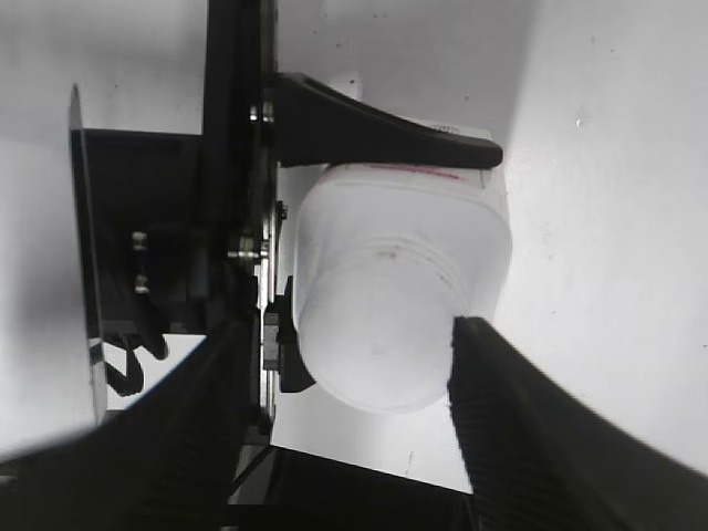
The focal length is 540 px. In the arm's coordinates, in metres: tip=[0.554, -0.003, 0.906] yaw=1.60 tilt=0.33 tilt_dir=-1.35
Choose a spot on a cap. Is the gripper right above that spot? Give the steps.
Cap: pixel (382, 344)
Where the gripper would land: (354, 353)
Offset right in the image ≈ 0.006 m
Offset up in the image ≈ 0.003 m
Image right, in the arm's axes = (cos(yaw), sin(yaw)) = (cos(1.60), sin(1.60)) = (-0.029, 1.000)
Image up, in the arm's axes = (-sin(yaw), cos(yaw)) = (-1.000, -0.029)
Move = offset right × image right + offset up × image up = 0.006 × (-0.029, 1.000) + 0.003 × (-1.000, -0.029) = (-0.003, 0.006) m
Goal = tip + move = (0.554, -0.003) + (-0.003, 0.006) = (0.551, 0.003) m
Length of the move = √((-0.003)² + 0.006²) = 0.007 m
Lined up (within 0.02 m)? 0.007 < 0.02, so yes
